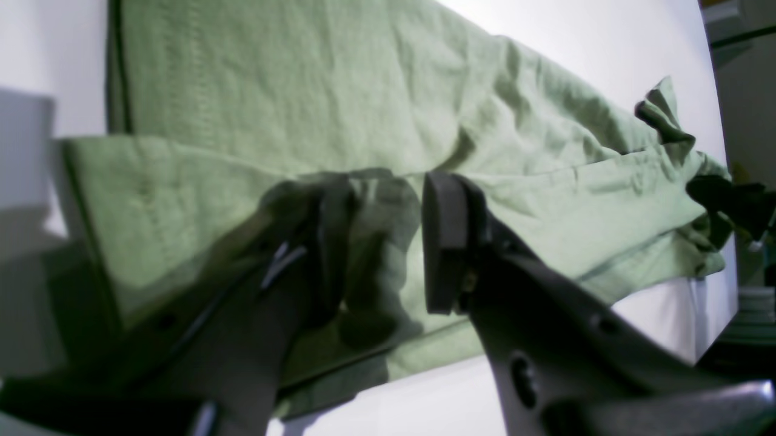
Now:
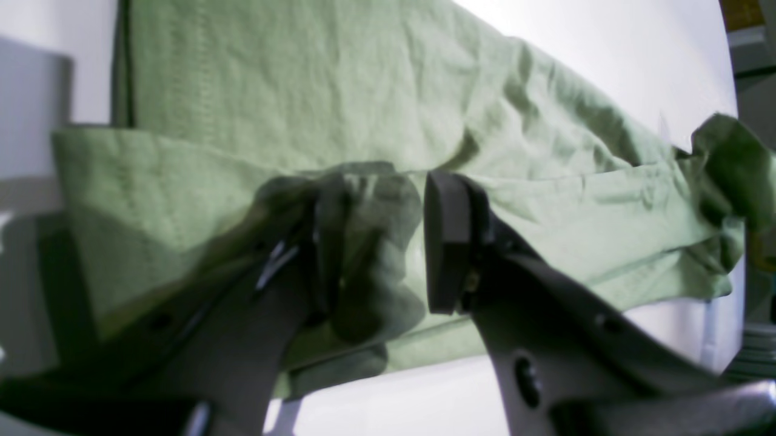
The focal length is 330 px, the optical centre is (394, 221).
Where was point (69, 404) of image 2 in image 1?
on the gripper
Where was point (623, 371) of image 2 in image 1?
on the gripper
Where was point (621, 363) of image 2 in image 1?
on the gripper
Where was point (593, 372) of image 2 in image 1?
on the gripper
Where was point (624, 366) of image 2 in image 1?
on the gripper
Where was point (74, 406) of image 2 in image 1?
on the gripper
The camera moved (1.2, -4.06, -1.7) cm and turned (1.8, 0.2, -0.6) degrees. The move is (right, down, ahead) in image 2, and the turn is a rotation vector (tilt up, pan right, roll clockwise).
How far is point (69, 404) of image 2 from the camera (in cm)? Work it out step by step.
In image 1: it moves with the camera, so can't triangulate
Depth by eye ≈ 4.1 cm
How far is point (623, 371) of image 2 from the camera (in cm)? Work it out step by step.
In image 1: it moves with the camera, so can't triangulate
Depth by eye ≈ 5.1 cm
